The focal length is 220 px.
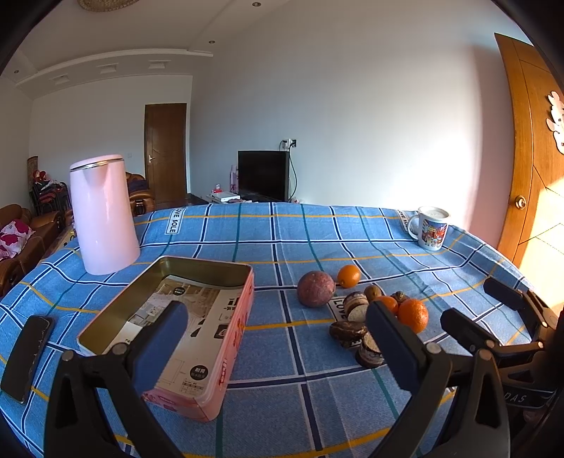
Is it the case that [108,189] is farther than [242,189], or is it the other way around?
[242,189]

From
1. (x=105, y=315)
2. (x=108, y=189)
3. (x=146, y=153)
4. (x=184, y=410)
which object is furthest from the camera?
(x=146, y=153)

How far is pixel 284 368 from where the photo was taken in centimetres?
18.7

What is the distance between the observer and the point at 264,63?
1.724 metres

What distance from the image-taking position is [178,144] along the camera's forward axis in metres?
3.792

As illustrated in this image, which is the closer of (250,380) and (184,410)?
(184,410)

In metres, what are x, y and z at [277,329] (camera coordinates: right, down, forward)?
(0.002, 0.104, 0.239)

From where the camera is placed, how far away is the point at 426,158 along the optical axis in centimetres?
96.0

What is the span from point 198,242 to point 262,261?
153 millimetres

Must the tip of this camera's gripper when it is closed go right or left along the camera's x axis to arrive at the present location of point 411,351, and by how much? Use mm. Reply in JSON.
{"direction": "right", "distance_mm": 52}

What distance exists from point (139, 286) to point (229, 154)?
2.748m

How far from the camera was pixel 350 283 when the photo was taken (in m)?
0.314

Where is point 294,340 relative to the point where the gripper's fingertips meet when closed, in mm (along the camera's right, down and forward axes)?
(21, 77, 92)

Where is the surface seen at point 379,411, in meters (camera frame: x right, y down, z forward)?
(0.094, 0.155, 0.133)

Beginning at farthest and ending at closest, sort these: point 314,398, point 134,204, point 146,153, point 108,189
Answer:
point 146,153, point 134,204, point 108,189, point 314,398

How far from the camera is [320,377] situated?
0.176m

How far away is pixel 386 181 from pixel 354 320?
1.248 m

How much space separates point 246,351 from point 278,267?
0.185 m

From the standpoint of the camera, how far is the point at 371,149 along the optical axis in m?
1.236

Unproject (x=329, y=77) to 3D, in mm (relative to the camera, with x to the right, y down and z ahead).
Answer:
(410, -1257, 1264)

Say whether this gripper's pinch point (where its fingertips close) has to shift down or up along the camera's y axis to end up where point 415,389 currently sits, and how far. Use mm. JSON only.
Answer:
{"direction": "down", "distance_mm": 18}

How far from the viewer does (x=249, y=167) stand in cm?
204.8

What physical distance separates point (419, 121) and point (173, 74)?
4435 mm

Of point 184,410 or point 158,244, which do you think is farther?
point 158,244

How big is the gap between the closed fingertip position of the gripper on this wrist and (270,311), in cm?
14.9

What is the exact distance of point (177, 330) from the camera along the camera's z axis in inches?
3.57

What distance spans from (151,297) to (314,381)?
0.245m
